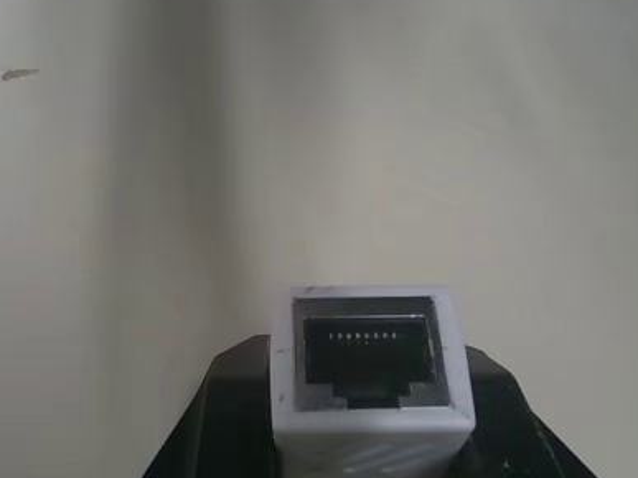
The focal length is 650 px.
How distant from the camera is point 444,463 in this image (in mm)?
72

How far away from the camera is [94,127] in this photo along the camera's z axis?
127 millimetres

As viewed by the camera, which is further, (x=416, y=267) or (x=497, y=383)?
(x=416, y=267)

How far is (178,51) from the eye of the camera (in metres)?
0.141

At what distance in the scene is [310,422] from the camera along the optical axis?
0.066 m

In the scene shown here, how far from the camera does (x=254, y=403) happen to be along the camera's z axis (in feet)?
0.235

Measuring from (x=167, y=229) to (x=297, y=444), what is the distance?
5.8 centimetres

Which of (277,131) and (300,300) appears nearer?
(300,300)

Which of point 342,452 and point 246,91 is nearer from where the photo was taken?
point 342,452

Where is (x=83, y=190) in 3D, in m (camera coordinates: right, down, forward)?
(-0.043, -0.009, 0.118)

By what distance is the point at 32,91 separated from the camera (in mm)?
131

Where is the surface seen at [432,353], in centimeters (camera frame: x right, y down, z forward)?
(1.2, 1.2, 7.0)

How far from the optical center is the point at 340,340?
7.1 centimetres

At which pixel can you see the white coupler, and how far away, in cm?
(371, 394), 6.8 cm

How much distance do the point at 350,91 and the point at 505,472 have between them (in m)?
0.095

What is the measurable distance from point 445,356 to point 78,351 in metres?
0.060

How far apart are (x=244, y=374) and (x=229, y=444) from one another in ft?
0.037

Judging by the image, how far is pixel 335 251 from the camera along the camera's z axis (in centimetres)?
11.7
